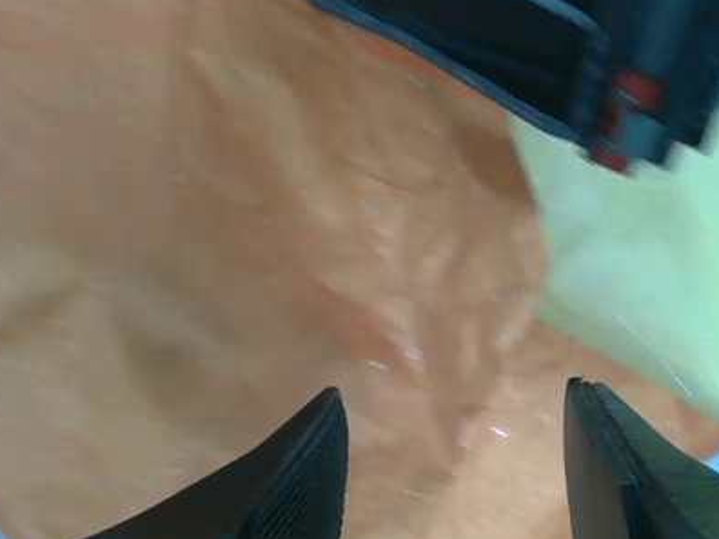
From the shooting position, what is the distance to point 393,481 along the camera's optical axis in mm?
228

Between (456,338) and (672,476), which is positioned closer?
(672,476)

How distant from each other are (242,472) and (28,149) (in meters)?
0.121

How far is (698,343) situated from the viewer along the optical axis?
10.97 inches

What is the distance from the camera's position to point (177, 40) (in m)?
0.208

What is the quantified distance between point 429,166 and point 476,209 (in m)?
0.021

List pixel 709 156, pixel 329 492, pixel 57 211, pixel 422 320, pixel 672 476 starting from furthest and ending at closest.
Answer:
pixel 709 156 → pixel 422 320 → pixel 57 211 → pixel 329 492 → pixel 672 476

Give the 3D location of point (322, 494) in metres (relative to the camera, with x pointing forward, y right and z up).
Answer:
(0.115, -0.005, -0.033)

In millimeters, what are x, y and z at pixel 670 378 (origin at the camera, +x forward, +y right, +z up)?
(273, 114, -40)

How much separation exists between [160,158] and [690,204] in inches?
7.38

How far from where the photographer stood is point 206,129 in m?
0.210

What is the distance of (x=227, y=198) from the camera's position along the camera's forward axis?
21.2 centimetres

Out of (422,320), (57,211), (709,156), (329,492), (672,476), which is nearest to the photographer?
(672,476)

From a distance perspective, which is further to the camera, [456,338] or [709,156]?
[709,156]

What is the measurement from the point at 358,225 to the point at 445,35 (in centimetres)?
6.7

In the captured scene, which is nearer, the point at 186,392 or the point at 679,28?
the point at 679,28

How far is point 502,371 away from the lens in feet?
0.801

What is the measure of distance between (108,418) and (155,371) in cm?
1.5

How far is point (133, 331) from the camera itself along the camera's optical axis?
20.1 cm

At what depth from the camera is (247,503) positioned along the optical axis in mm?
91

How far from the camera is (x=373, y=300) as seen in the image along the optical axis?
22.8 centimetres

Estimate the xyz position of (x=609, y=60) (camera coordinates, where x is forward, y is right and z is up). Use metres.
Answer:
(0.139, 0.045, 0.038)

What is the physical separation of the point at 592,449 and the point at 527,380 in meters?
0.130
